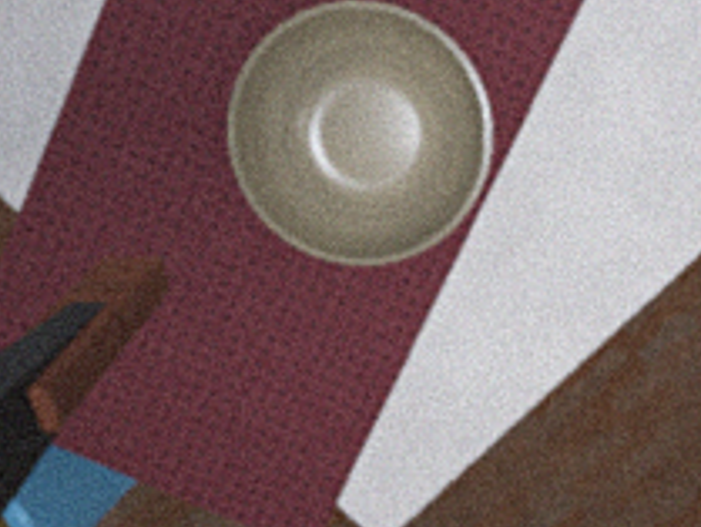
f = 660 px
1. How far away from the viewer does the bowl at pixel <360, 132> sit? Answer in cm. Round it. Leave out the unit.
34
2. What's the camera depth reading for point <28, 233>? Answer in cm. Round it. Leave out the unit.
40
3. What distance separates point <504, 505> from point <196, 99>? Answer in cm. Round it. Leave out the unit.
121
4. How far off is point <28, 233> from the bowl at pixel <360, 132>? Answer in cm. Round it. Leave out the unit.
18
